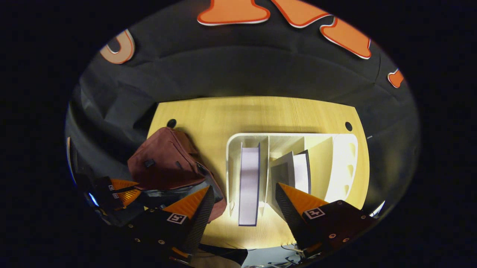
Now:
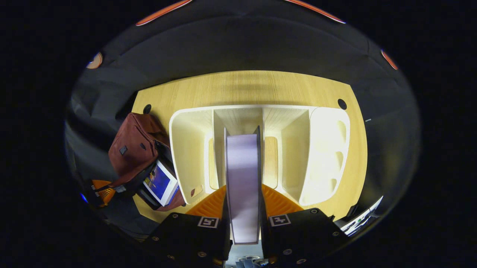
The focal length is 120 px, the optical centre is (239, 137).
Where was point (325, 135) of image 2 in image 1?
[340, 152]
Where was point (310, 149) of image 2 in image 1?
[331, 163]
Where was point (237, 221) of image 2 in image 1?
hidden
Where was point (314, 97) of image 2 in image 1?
[327, 122]
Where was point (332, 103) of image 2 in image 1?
[340, 126]
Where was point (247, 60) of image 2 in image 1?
[276, 89]
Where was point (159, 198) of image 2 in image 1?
hidden
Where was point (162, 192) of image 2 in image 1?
hidden
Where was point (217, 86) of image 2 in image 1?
[247, 110]
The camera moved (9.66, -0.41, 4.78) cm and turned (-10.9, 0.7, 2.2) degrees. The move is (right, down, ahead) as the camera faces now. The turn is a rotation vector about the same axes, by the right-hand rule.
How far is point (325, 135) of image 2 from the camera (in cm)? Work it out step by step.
Same point in image 1: (340, 152)
Lens distortion: too large to triangulate
Estimated depth ≈ 18.3 cm
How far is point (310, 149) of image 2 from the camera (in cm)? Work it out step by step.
Same point in image 1: (331, 163)
Lens distortion: too large to triangulate
Estimated depth ≈ 18.5 cm
